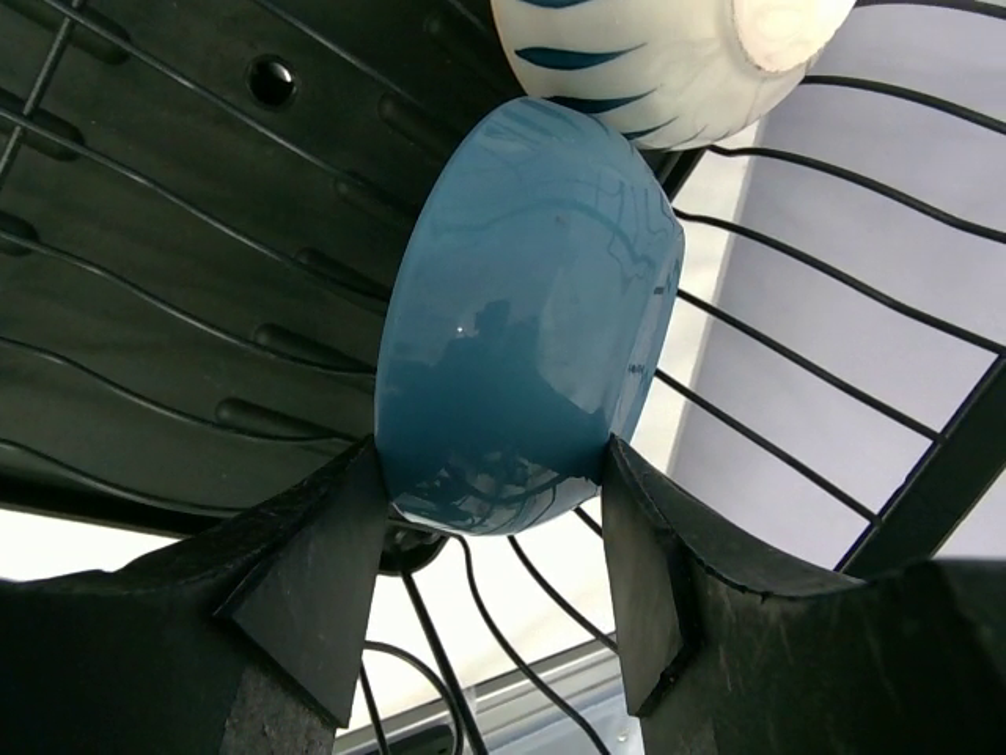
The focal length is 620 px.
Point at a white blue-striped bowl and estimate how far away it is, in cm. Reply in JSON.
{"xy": [679, 74], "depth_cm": 14.4}
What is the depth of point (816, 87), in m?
0.304
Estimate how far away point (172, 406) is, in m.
0.207
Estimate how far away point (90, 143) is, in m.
0.167
